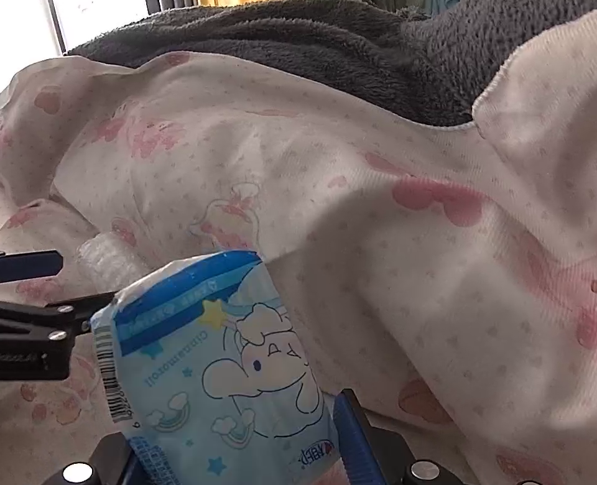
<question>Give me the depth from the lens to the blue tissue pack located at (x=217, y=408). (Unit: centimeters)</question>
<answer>8.9 cm.</answer>
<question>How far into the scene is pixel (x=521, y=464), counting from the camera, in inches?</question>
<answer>Depth: 3.8 in.</answer>
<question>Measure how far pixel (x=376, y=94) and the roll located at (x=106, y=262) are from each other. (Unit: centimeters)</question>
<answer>Straight line: 20.0 cm.</answer>
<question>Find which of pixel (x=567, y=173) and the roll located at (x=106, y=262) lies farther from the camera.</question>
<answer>It would be the roll located at (x=106, y=262).</answer>
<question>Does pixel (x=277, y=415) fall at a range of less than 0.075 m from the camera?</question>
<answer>no</answer>
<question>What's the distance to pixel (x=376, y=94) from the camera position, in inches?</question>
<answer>Pixel (x=376, y=94) sits about 9.4 in away.</answer>
